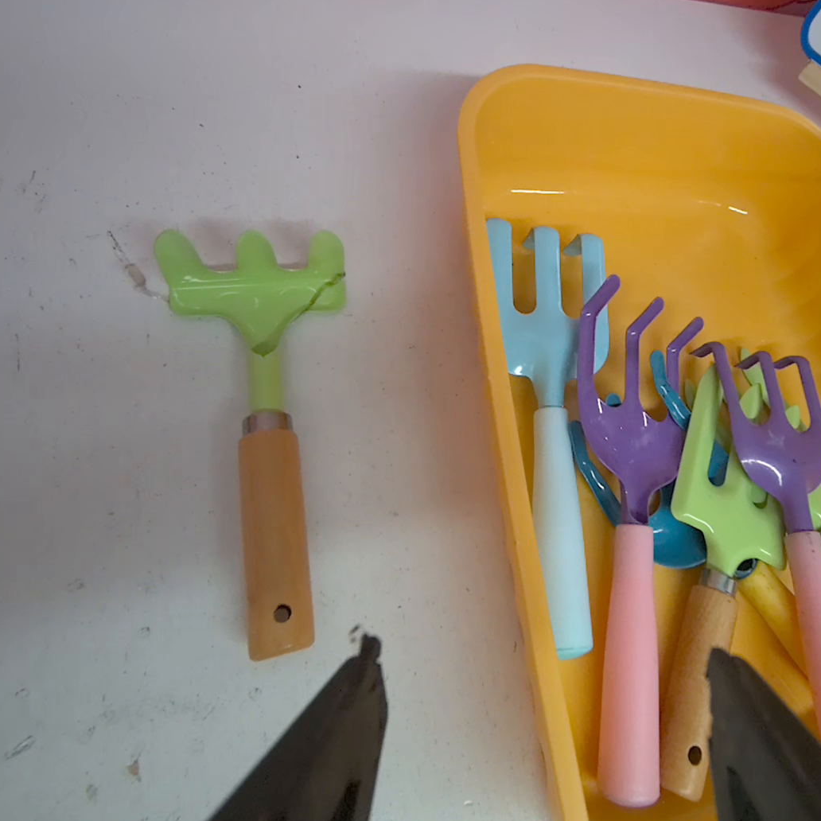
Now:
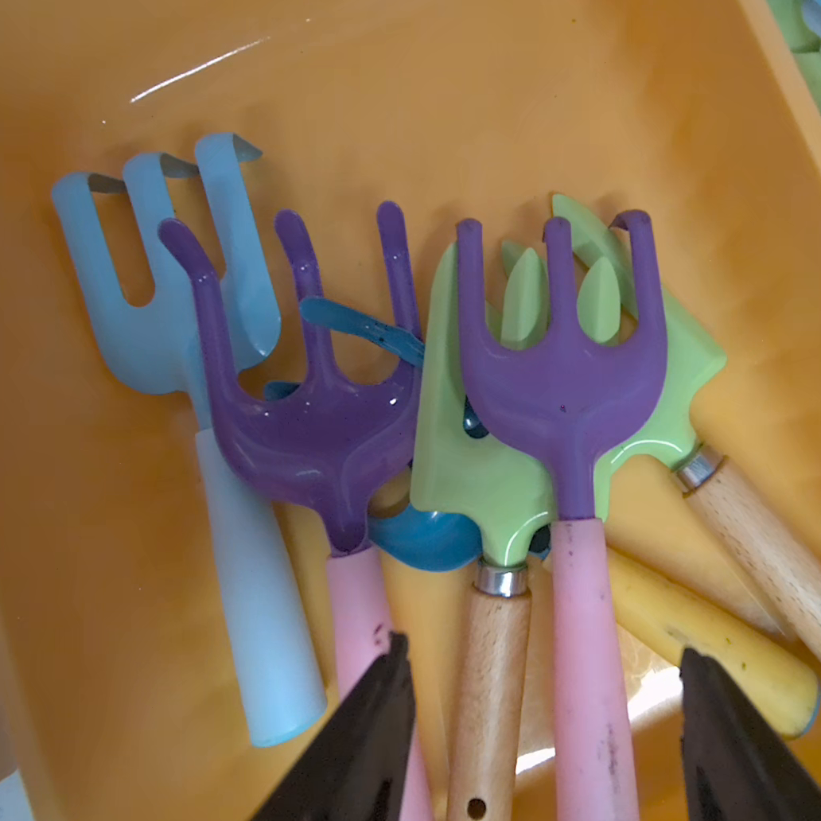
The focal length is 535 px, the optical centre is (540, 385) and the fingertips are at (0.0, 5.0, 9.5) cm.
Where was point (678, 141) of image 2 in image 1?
[817, 342]
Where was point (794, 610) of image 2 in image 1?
out of view
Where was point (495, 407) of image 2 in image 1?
[747, 453]
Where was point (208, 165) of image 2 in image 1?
[587, 252]
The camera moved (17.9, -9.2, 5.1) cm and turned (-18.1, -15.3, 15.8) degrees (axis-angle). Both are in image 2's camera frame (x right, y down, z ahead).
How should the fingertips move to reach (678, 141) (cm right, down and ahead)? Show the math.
Same point in image 1: (817, 342)
Lens distortion: small
Without the rotation = (817, 342) rotated by (18.1, 15.3, -15.8) degrees = (1024, 3)
Parallax in x = 1024 - 678 = 346 px
Pixels from centre = 1024 - 540 = 484 px
Depth = (focal length * move right - pixels from centre * move ahead) / parallax = (535 * 17.9 - 484 * 5.1) / 346 = (9576.5 - 2468.4) / 346 = 7108.1 / 346 = 20.5 cm
Right of the camera ≈ 5.3 cm
Down from the camera ≈ -8.8 cm
Offset = (right, down, depth) - fingertips = (5.3, -8.8, 20.5) - (0.0, 5.0, 9.5) = (5.3, -13.8, 11.0) cm
Would closing now pinch that exact spot? no
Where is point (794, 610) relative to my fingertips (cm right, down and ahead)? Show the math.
Same point in image 1: out of view, so can't triangulate
Depth by eye ≈ 18.2 cm
Right of the camera ≈ 8.7 cm
Down from the camera ≈ 7.2 cm
Offset = (right, down, depth) - fingertips = (8.7, 7.2, 18.2) - (0.0, 5.0, 9.5) = (8.7, 2.2, 8.7) cm
Would closing now pinch that exact spot? no
